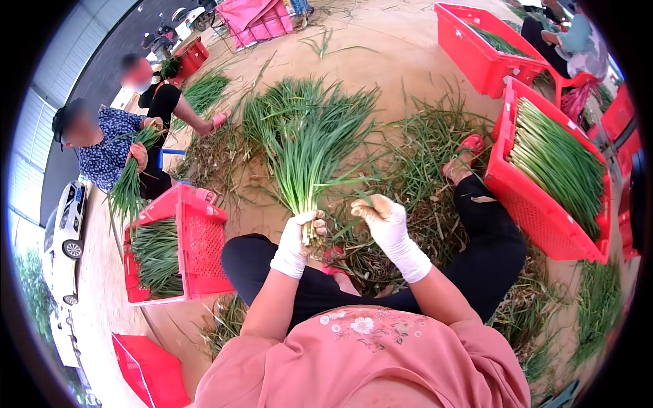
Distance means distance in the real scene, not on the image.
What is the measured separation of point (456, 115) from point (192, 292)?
1.22 m

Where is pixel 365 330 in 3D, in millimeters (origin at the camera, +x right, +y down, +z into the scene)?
(54, 183, 257)

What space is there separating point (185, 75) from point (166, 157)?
3.546ft

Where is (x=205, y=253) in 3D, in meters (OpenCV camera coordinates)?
(-0.471, 0.198, 0.694)

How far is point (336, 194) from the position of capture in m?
0.79

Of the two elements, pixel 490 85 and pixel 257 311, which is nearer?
pixel 257 311

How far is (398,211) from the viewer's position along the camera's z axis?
313mm

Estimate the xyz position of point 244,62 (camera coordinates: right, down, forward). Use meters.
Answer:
(-0.660, -1.109, 1.289)

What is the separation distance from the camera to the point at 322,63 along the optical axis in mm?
1048

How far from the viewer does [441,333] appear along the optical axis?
210mm

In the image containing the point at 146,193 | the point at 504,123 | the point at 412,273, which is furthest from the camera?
the point at 146,193

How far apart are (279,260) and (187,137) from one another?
1.33 m

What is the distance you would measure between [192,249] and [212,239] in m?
0.13

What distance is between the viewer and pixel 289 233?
0.41m

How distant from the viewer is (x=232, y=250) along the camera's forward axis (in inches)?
18.46

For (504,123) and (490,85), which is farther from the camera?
(490,85)

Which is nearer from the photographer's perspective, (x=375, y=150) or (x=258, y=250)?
(x=258, y=250)

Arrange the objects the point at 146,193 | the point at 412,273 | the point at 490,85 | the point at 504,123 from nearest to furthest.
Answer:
the point at 412,273
the point at 504,123
the point at 146,193
the point at 490,85

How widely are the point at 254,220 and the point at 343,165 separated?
430 millimetres

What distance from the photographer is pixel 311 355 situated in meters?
0.20

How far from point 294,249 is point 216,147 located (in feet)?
3.06

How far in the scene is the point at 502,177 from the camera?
396 millimetres

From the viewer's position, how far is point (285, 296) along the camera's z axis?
1.203ft
